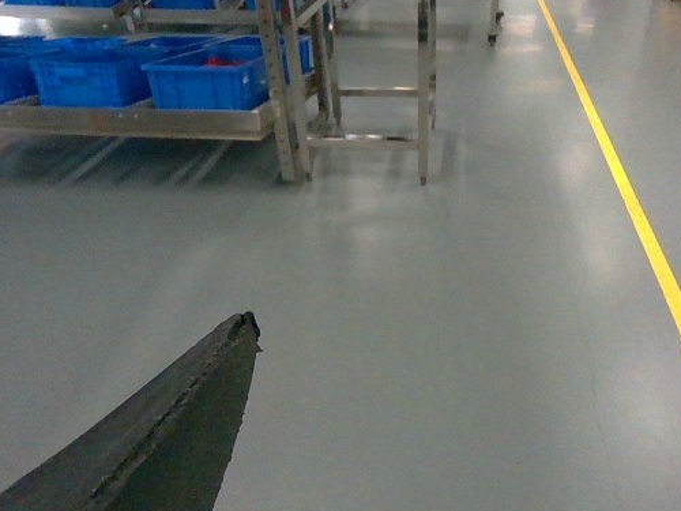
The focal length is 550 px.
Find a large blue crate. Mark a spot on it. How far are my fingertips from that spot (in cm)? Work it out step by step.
Where the fingertips would meet: pixel (472, 329), depth: about 10.1 cm
Large blue crate: pixel (185, 83), depth: about 187.3 cm
Forward = object depth - fingertip depth = 187.3 - 10.1 = 177.2 cm
Right of the fingertips: about -82.5 cm
Down from the fingertips: about -44.1 cm
Total distance = sqrt(forward^2 + right^2 + down^2) = sqrt(177.2^2 + (-82.5)^2 + (-44.1)^2) = 200.4 cm
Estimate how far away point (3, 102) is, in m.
1.97
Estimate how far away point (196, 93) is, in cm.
188.5
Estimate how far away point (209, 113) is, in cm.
189.9
